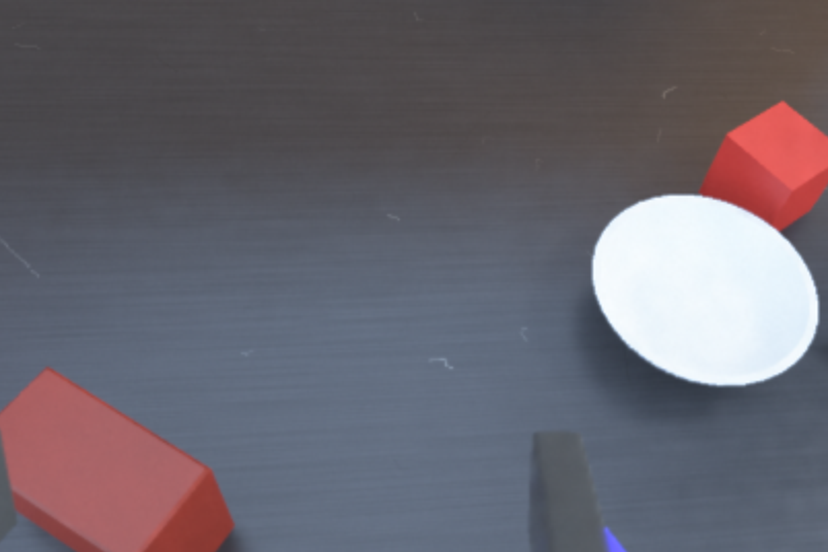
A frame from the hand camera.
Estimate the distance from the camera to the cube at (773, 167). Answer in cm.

About 31.0 centimeters from the camera.

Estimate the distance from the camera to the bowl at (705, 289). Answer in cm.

About 31.4 centimeters from the camera.

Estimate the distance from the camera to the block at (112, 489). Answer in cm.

About 21.0 centimeters from the camera.

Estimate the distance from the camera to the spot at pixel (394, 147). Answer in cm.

About 34.2 centimeters from the camera.

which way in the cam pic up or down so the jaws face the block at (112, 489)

Direction: down.

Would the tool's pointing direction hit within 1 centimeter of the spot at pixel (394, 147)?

nope

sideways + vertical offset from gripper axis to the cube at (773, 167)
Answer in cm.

Approximately 14.2 centimeters right and 2.4 centimeters up.

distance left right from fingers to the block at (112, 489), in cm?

It comes to 5.6 centimeters left.

